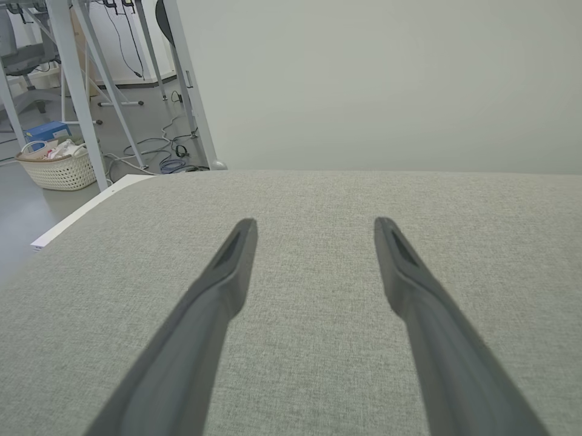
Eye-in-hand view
### Report the depth value at the woven basket at pixel (58, 169).
A. 54.8 centimeters B. 252.8 centimeters C. 117.7 centimeters
C

### Can you estimate how far the woven basket at pixel (58, 169) is from pixel (145, 137)?
A. 35.9 centimeters B. 20.5 centimeters C. 63.0 centimeters
C

### depth from camera for pixel (189, 304)
A. 14.2 centimeters B. 28.2 centimeters C. 3.6 centimeters D. 7.1 centimeters
D

